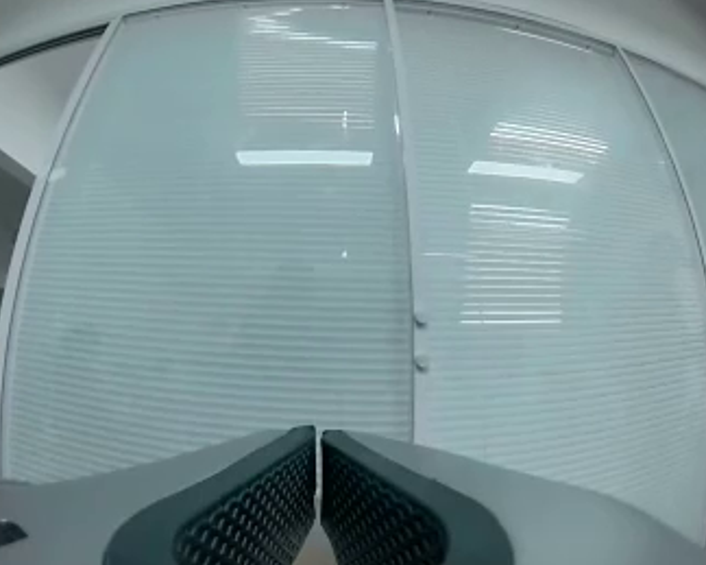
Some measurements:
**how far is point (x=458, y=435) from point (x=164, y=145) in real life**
~105.3 cm

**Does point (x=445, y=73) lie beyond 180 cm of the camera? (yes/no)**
no

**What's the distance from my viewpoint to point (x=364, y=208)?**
~79.1 cm

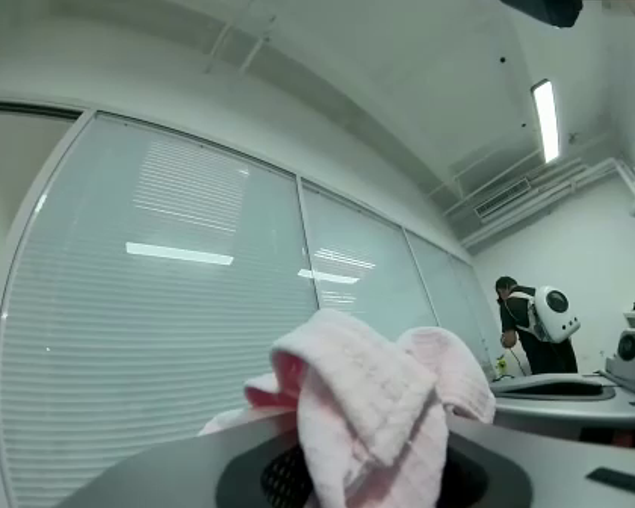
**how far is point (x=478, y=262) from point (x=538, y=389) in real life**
~424.8 cm

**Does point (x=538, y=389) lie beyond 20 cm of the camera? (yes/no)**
no

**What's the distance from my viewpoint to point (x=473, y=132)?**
~231.9 cm

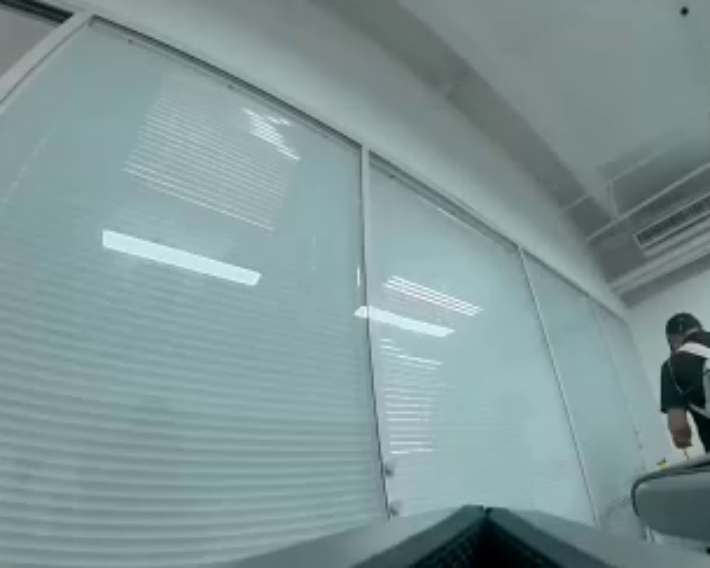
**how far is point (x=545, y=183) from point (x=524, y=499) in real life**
~285.7 cm

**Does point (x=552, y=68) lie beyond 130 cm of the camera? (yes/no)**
yes

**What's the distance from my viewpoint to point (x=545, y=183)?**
~291.8 cm

